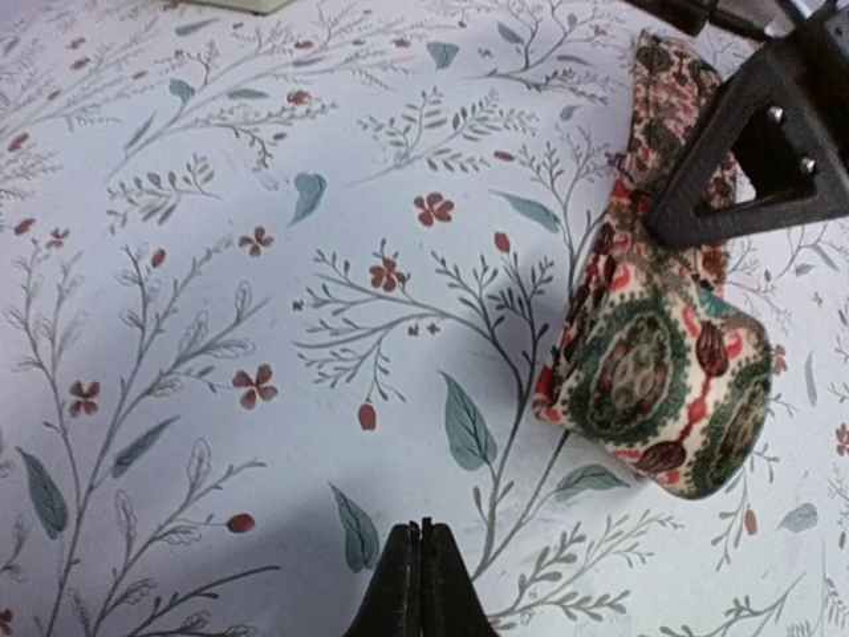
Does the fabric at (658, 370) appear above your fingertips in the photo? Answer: Yes.
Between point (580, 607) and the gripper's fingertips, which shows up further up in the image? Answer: The gripper's fingertips are further up in the image.
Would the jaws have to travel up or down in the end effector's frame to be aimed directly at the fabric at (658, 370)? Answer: You'd move up.
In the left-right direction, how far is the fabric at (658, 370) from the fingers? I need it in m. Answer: From here, 0.055 metres to the right.
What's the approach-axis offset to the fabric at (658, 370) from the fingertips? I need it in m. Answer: Around 0.018 metres to go.
